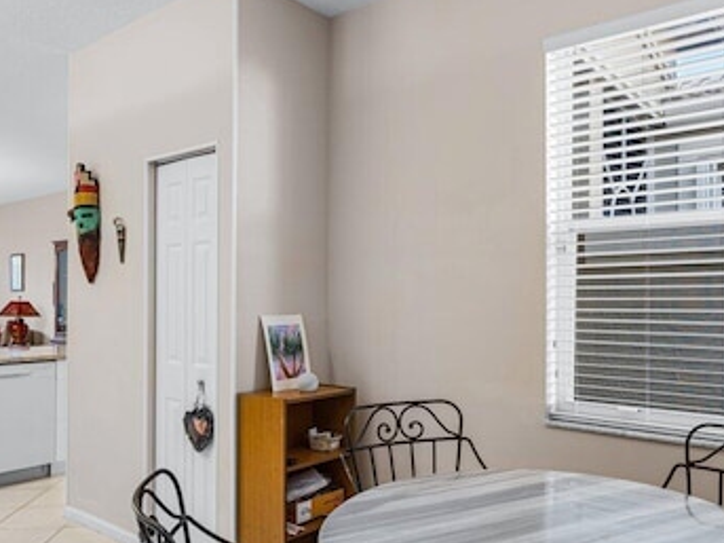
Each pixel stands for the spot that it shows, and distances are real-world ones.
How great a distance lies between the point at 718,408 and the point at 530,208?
0.99 meters

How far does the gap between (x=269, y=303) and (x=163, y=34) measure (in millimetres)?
1451

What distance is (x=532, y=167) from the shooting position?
2.51 m

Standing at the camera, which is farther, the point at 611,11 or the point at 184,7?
the point at 184,7

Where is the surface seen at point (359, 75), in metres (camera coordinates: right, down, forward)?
(0.00, -0.96, 3.17)

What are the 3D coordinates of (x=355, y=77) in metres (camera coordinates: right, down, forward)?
(-0.02, -0.95, 3.18)

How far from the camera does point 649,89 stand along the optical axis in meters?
2.28

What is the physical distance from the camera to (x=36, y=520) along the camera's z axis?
3788 mm

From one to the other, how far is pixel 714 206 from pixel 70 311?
335 centimetres

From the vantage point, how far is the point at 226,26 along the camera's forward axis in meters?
2.93

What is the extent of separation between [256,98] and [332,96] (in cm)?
49

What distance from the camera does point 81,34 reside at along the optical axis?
3.59m

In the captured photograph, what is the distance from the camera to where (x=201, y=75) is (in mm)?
3029

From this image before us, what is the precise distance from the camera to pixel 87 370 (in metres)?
3.65

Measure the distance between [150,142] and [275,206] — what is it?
791 millimetres

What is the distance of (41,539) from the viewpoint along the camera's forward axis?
11.4 ft

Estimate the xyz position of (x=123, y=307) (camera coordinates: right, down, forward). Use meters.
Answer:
(-1.24, 0.19, 3.44)

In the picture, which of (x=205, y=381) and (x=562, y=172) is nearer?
(x=562, y=172)

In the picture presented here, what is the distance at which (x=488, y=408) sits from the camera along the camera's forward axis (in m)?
2.62

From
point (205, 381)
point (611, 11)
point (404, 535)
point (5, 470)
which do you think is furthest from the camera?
point (5, 470)

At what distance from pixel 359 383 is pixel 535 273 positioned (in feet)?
3.50

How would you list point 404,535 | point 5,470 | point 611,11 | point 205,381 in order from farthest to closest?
point 5,470 → point 205,381 → point 611,11 → point 404,535

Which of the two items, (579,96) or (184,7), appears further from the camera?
(184,7)
